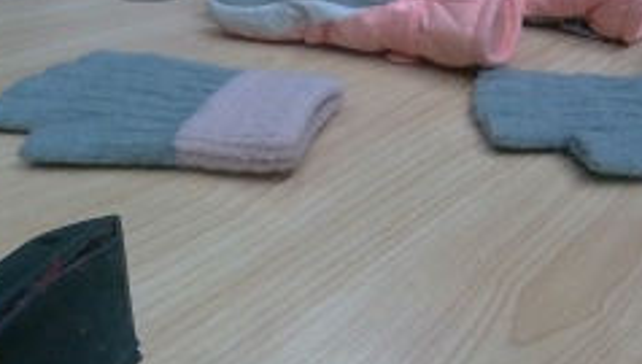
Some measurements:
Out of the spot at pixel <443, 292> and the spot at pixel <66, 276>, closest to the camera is the spot at pixel <66, 276>.
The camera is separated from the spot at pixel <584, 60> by 358 mm.
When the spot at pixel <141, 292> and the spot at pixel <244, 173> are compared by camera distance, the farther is the spot at pixel <244, 173>.
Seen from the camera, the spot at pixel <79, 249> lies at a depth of 81 mm.
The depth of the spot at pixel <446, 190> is 236 mm.
